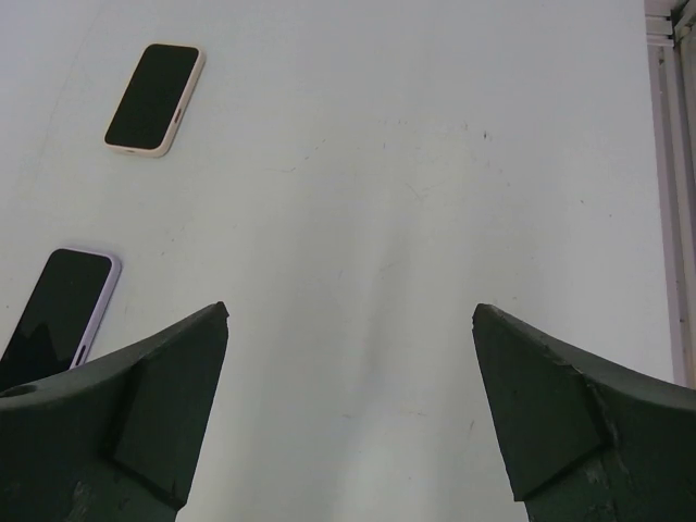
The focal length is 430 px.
the surface at (674, 129) z distance from camera: 43.6 cm
measured distance the surface at (674, 129) to the surface at (213, 232): 48.5 cm
the surface at (610, 186) distance from lens: 41.3 cm
the surface at (632, 86) camera distance: 44.9 cm
camera depth of the surface at (2, 269): 42.8 cm
farther item, the surface at (321, 414) vs the surface at (213, 232): The surface at (213, 232)
